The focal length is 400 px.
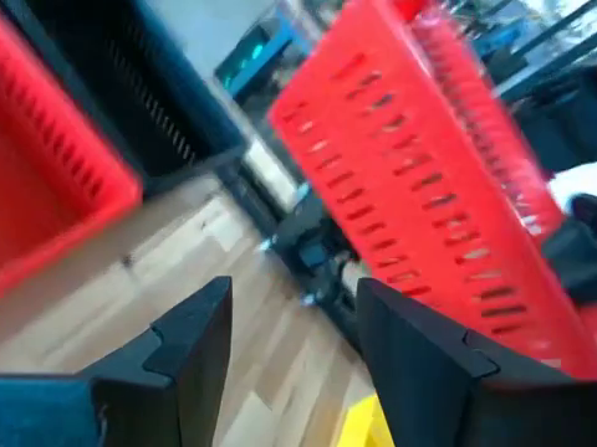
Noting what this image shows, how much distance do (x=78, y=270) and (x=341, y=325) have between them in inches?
18.98

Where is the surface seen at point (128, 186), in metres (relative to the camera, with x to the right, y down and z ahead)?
(-0.078, -0.017, 0.180)

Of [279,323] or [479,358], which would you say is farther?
[279,323]

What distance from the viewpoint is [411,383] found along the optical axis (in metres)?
0.078

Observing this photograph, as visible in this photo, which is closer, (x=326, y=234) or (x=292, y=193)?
(x=326, y=234)

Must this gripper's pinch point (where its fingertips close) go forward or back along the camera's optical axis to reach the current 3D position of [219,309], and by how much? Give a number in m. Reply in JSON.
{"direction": "back", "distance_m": 0.027}

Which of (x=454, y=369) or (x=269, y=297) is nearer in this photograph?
(x=454, y=369)

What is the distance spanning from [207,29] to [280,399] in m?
2.015

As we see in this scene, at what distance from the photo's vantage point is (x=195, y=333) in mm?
70

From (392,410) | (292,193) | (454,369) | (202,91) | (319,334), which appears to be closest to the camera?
(454,369)

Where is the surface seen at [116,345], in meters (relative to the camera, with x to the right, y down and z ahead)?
(-0.168, 0.113, 0.357)

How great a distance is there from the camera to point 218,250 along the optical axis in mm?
521

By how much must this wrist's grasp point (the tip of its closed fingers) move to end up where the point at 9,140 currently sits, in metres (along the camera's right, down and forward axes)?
(-0.157, -0.065, 0.095)

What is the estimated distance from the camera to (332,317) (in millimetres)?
635

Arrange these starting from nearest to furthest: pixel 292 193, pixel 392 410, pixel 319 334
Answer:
1. pixel 392 410
2. pixel 319 334
3. pixel 292 193

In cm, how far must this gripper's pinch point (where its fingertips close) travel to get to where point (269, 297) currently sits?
45.0

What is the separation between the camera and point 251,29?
181.4cm

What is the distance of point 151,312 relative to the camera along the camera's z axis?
401mm

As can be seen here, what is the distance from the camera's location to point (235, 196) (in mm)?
606

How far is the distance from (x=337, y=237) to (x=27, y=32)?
0.467 m

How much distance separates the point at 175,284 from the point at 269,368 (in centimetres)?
15.4

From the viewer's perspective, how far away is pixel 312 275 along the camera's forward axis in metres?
0.629

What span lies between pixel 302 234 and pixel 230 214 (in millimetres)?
123

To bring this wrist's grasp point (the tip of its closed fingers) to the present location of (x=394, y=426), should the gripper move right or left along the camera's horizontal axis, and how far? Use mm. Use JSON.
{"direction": "right", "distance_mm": 19}

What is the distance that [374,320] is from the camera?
0.094m

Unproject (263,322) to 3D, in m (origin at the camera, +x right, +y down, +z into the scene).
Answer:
(-0.046, 0.128, 0.518)

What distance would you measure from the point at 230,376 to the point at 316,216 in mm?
318
